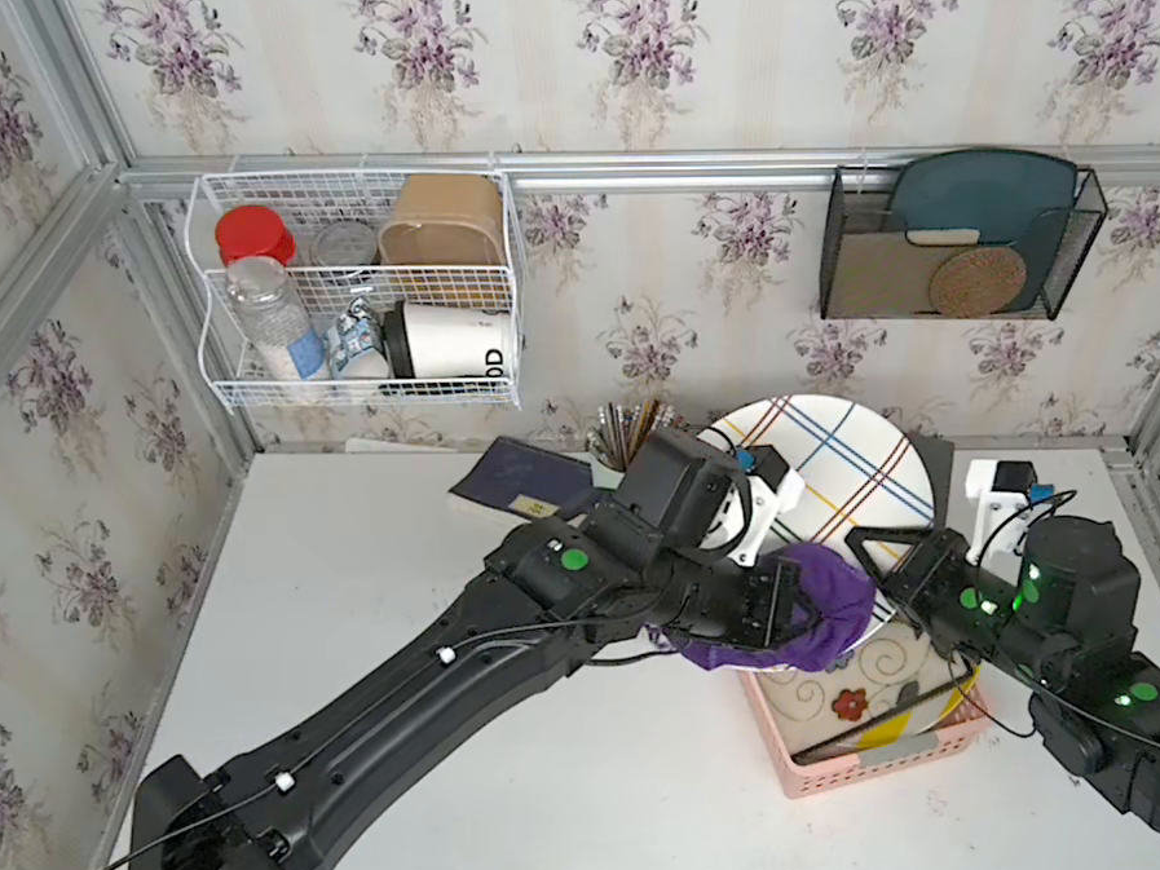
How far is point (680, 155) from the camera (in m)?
0.979
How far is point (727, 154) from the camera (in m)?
0.986
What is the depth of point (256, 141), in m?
0.970
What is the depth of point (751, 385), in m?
1.212
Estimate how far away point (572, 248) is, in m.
1.073
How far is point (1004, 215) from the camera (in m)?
0.942
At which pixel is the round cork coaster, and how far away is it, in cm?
(971, 281), 98.7 cm
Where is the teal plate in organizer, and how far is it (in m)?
(1023, 203), 0.964 m
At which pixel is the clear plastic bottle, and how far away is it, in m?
(256, 286), 0.868 m
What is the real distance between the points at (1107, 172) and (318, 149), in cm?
80.9
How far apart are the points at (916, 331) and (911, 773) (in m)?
0.540
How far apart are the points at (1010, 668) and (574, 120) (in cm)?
68.3
